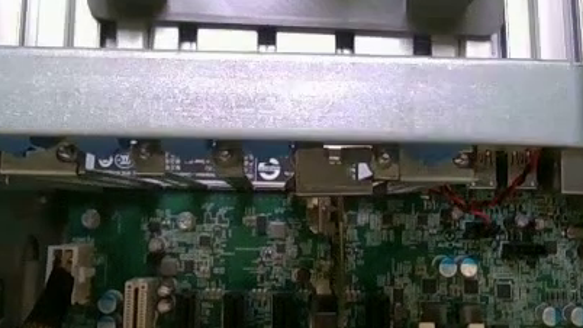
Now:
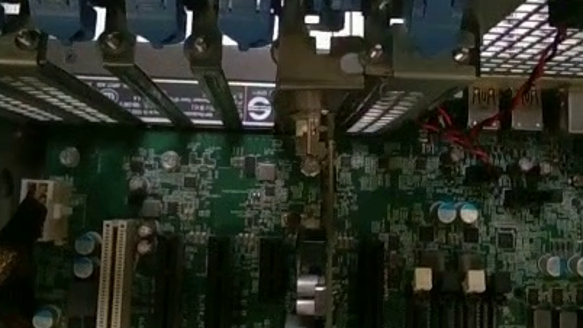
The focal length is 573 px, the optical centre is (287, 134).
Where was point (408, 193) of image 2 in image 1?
[411, 248]
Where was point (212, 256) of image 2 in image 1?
[227, 311]
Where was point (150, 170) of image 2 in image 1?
[167, 230]
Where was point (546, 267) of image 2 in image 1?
[542, 317]
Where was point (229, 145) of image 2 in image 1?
[242, 205]
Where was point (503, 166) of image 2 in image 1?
[501, 220]
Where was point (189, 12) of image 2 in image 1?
hidden
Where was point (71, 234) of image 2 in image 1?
[94, 292]
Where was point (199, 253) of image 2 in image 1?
[215, 308]
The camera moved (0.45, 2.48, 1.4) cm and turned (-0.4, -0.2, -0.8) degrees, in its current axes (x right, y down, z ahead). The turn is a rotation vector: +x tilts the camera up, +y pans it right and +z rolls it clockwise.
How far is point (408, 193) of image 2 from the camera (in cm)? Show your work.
Match in image 1: (411, 248)
Lens distortion: small
With the camera's turn undone = (411, 248) rotated by (0.4, 0.2, 0.8) degrees = (411, 246)
Parallax in y = 246 − 193 = 53 px
Pixels from centre = 246 − 134 = 112 px
Depth = (focal length × move down − pixels from centre × move ahead) ÷ parallax = (573 × 2.48 − 112 × 1.4) ÷ 53 = (1421.04 − 156.8) ÷ 53 = 1264.24 ÷ 53 = 23.9 cm
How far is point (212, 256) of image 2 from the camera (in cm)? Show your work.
Match in image 1: (227, 311)
Lens distortion: small
With the camera's turn undone = (227, 311) rotated by (0.4, 0.2, 0.8) degrees = (227, 306)
Parallax in y = 306 − 256 = 50 px
Pixels from centre = 306 − 134 = 172 px
Depth = (focal length × move down − pixels from centre × move ahead) ÷ parallax = (573 × 2.48 − 172 × 1.4) ÷ 50 = (1421.04 − 240.8) ÷ 50 = 1180.24 ÷ 50 = 23.6 cm
